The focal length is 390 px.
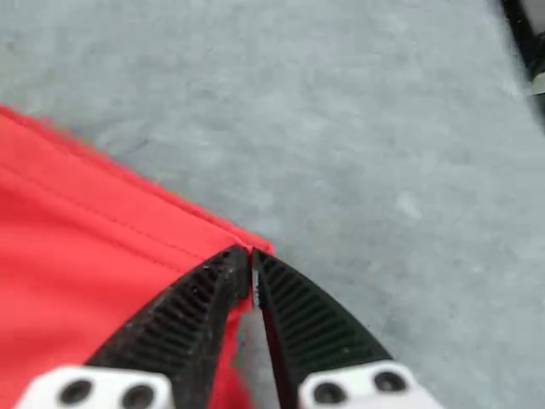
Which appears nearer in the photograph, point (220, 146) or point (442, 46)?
point (220, 146)

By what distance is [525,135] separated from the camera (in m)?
0.206

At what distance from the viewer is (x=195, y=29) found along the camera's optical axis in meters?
0.136

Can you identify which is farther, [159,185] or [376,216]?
[376,216]

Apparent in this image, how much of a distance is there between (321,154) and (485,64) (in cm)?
10.5

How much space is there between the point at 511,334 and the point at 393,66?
0.504 ft

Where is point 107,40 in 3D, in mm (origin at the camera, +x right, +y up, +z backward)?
(-51, 51, -125)

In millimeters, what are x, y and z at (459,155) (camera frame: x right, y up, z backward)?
(92, 21, -187)

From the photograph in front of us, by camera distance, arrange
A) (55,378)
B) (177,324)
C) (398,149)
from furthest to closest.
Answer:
(398,149), (177,324), (55,378)

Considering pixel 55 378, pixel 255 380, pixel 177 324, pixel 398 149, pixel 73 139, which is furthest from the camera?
pixel 398 149

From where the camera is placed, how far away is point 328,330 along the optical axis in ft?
0.306

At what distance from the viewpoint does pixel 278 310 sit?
101 mm

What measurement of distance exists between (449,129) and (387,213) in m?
0.053

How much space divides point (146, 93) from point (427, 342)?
0.163 metres

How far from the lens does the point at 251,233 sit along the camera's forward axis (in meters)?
0.146

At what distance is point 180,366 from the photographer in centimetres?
8.2

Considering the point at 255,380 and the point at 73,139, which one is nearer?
the point at 73,139

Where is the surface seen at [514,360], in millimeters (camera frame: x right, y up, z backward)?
(133, -87, -208)

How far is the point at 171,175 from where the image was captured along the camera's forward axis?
0.134 meters

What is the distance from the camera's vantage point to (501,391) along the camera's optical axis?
0.671ft

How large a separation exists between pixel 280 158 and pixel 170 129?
0.141 ft

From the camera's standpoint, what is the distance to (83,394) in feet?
0.242

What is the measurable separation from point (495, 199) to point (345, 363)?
0.155 meters
